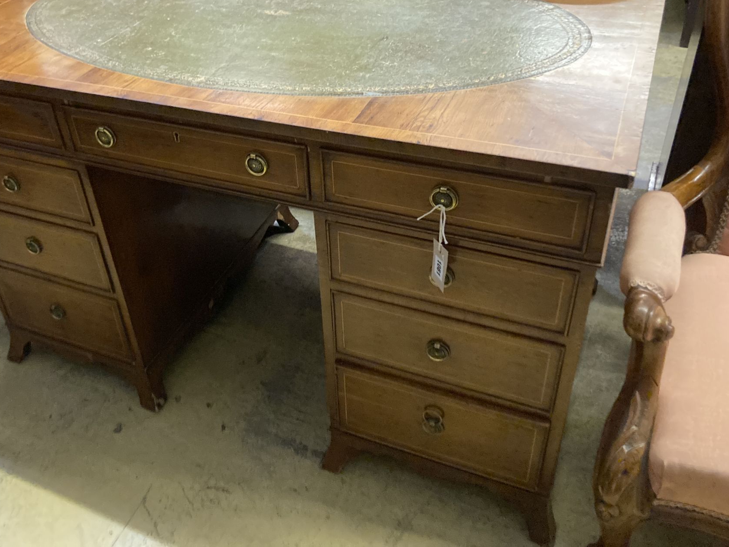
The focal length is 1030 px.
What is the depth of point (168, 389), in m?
2.177
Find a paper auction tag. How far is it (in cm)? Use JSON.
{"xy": [438, 251], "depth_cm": 151.0}
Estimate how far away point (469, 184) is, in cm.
143.2
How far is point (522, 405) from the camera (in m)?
1.632
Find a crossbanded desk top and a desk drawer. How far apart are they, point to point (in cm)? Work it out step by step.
Crossbanded desk top: pixel (456, 122), depth ≈ 143.1 cm
Desk drawer: pixel (471, 194), depth ≈ 144.1 cm
Offset in the image plane ≈ 10.1 cm
Depth offset = 144.1 - 143.1 = 1.0 cm
Total distance = √(offset in the image plane² + depth offset²) = √(10.1² + 1.0²) = 10.1 cm
